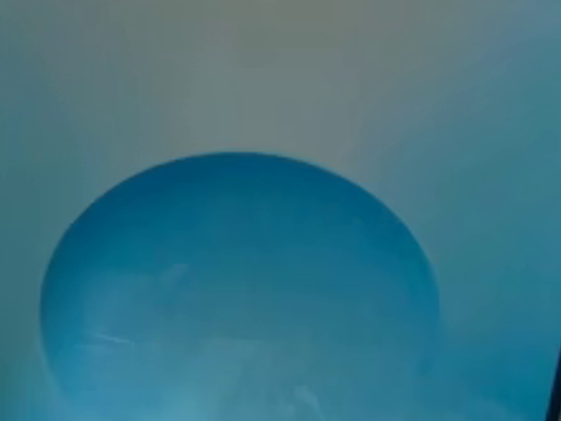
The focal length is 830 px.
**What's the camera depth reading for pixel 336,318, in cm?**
8.6 centimetres.

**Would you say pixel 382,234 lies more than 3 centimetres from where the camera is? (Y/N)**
Y.

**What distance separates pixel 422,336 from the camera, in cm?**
8.7 centimetres.

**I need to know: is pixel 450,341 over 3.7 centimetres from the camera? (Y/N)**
Y.

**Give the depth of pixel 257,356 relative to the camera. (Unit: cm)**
8.8 centimetres.

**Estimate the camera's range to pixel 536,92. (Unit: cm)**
7.4 centimetres.

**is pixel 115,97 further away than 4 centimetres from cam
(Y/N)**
Y.

